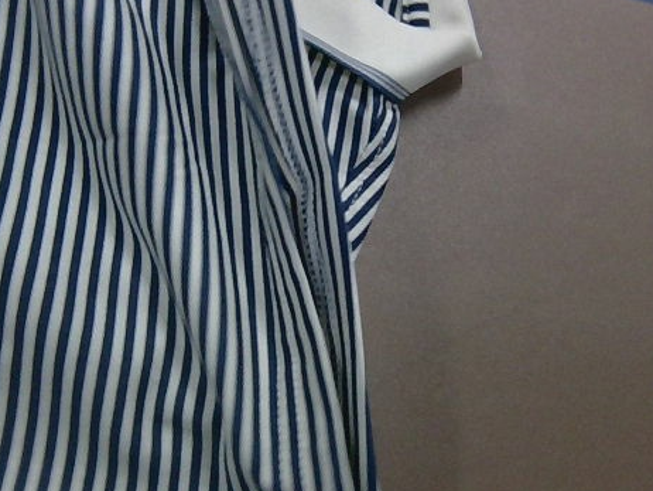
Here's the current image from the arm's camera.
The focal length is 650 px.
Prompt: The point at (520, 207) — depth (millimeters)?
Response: Depth: 258 millimeters.

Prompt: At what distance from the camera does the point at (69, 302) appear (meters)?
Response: Approximately 0.205 meters.

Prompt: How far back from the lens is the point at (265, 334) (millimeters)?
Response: About 208 millimeters.

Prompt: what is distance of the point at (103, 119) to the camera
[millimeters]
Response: 217 millimeters.

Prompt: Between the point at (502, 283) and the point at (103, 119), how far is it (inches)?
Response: Estimated: 6.1 inches.

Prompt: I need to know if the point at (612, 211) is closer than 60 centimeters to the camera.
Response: yes

